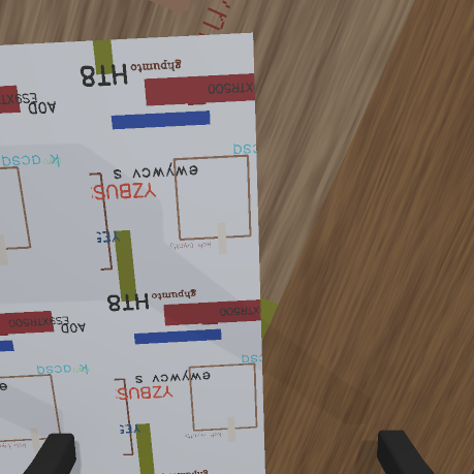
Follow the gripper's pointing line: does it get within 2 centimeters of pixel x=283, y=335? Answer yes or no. no
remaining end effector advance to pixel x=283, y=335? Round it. About 0.01 meters along the axis.
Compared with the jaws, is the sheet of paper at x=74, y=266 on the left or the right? It's left for the sheet of paper at x=74, y=266.
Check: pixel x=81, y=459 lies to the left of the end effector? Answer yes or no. yes
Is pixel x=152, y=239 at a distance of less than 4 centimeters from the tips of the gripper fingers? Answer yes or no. no
